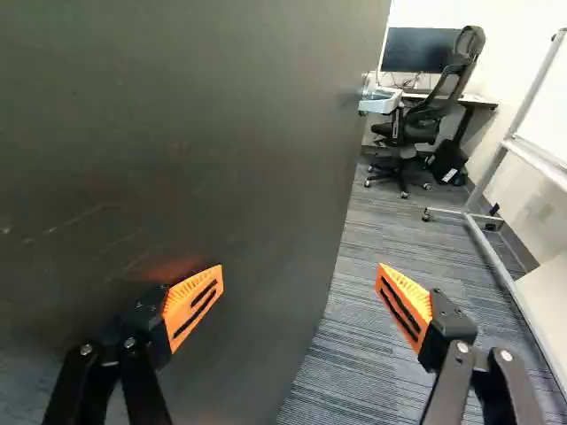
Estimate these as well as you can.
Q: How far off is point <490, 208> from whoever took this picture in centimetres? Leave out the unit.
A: 174
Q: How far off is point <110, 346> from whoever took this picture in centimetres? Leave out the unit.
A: 10
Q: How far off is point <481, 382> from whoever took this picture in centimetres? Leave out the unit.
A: 10
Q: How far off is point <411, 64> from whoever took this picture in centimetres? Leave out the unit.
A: 209
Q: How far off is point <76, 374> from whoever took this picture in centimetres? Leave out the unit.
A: 9
